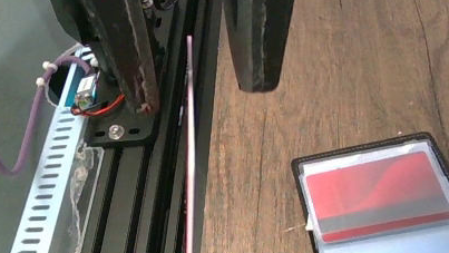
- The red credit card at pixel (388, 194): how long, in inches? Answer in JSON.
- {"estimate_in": 3.4}
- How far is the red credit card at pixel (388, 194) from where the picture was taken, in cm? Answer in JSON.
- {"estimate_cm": 30.2}
